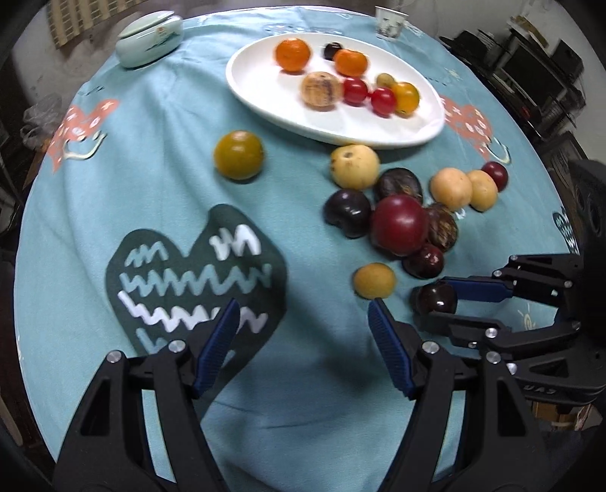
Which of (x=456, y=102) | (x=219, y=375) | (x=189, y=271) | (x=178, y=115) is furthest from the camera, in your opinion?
(x=456, y=102)

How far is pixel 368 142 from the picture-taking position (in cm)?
16.6

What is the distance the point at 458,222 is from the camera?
7.49 inches

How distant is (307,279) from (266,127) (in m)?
0.146

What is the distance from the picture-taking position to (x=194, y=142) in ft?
0.604

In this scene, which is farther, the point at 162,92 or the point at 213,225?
the point at 162,92

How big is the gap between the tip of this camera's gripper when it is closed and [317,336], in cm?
3.0

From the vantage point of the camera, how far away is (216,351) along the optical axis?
0.082 meters

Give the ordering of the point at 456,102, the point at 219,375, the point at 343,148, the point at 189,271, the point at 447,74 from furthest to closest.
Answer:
the point at 447,74 → the point at 456,102 → the point at 343,148 → the point at 189,271 → the point at 219,375

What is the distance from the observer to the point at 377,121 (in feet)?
0.711

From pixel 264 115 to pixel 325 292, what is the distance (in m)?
0.147

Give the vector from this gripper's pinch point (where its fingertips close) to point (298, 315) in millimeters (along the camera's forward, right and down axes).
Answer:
(14, -2, 14)

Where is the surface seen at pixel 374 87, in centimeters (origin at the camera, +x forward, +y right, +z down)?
(24.4, 9.2, -19.7)

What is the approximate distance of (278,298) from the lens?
14.7 cm

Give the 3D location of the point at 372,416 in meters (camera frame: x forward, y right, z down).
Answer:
(0.121, 0.048, 0.122)

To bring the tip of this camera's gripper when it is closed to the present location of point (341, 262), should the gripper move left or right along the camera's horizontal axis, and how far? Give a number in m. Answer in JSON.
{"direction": "right", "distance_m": 0.027}

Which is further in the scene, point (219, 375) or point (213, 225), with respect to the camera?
point (213, 225)

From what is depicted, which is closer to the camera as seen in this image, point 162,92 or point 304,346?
point 304,346

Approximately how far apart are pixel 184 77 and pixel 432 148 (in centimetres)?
32.6

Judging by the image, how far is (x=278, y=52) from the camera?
0.682 ft

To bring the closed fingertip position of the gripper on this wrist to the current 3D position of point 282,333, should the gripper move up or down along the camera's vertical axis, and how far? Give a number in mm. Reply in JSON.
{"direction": "down", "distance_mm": 25}

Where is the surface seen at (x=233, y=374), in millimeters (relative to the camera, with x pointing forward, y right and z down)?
(125, -44, 85)

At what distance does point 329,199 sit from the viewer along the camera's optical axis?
0.533 feet

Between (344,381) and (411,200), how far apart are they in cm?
12.7

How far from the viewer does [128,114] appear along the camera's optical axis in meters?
0.195

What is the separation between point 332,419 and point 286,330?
71 mm

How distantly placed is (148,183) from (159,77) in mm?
210
